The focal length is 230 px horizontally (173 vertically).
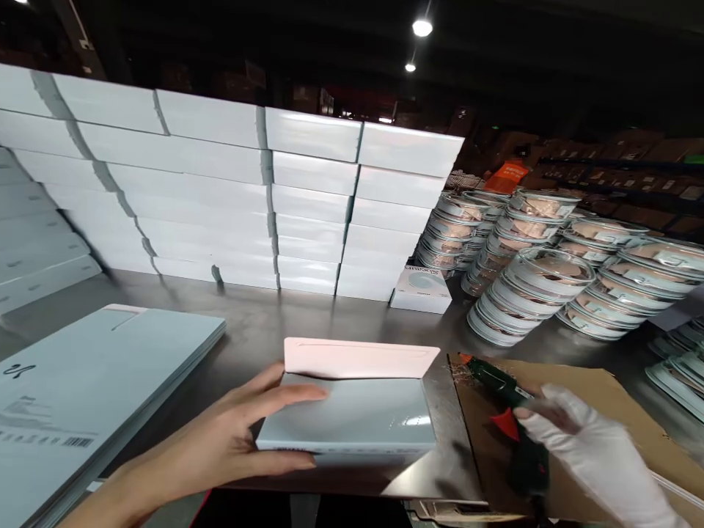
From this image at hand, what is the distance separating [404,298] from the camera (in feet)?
1.819

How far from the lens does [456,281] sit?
77.1 centimetres

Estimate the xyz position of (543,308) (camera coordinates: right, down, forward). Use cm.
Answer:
(35.3, 11.0, 39.5)

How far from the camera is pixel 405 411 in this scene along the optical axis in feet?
0.656

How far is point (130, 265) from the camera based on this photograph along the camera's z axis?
0.623 meters

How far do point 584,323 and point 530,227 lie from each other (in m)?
0.375

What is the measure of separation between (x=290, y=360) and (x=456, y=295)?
2.178 feet

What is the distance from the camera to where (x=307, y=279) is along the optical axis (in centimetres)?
59.3

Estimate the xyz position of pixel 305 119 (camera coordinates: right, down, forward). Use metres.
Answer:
(-0.064, -0.269, 0.338)

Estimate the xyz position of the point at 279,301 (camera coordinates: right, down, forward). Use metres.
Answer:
(-0.192, 0.133, 0.648)

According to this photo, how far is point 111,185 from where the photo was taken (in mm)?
466

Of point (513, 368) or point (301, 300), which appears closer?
point (513, 368)

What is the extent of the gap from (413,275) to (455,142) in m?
0.416

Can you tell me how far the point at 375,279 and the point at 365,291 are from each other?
2.36 inches

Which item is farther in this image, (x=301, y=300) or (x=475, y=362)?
(x=301, y=300)

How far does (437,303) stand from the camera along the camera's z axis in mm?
545

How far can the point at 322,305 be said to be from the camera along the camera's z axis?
63.6 cm

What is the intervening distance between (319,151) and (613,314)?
79.1 cm

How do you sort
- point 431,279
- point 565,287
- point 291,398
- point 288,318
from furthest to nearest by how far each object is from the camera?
1. point 288,318
2. point 431,279
3. point 565,287
4. point 291,398

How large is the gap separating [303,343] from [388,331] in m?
0.487

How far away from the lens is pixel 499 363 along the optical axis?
43.5 centimetres

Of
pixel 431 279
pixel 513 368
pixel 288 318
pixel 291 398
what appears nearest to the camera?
pixel 291 398
